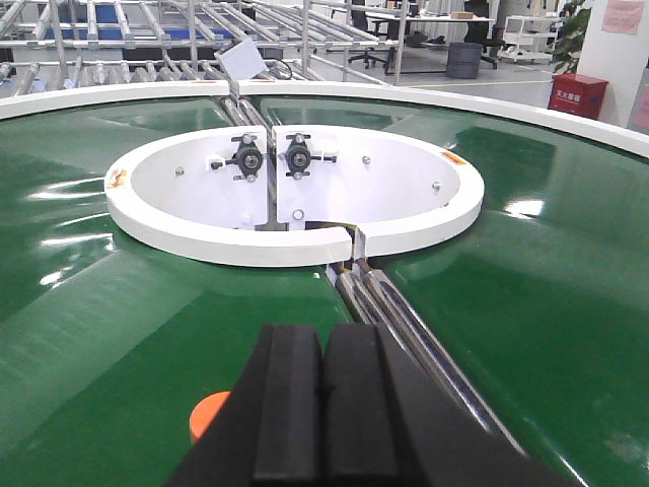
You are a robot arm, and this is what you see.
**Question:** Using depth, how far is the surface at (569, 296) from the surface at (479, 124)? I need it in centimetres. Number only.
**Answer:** 84.1

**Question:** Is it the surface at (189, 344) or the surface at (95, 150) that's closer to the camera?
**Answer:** surface at (189, 344)

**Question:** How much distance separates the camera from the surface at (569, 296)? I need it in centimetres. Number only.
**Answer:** 61.8

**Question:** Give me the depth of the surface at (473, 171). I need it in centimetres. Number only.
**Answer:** 89.0

